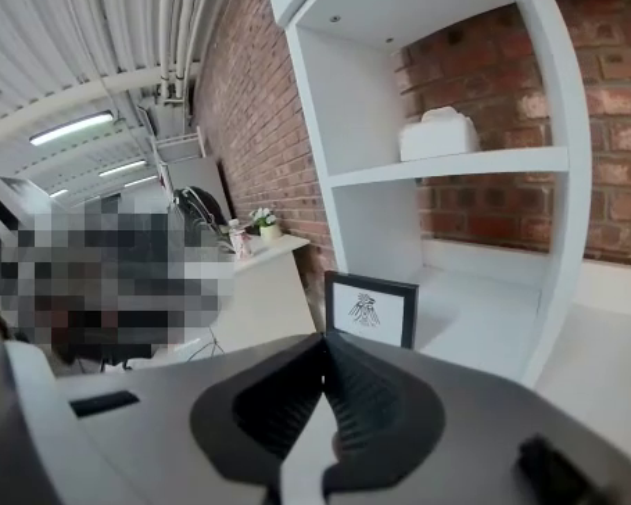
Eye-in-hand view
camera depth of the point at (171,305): 127 millimeters
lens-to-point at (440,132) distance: 227 millimeters
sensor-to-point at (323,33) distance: 220 millimeters
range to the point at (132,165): 3178 millimeters
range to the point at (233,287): 856 millimeters
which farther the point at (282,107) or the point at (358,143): the point at (282,107)
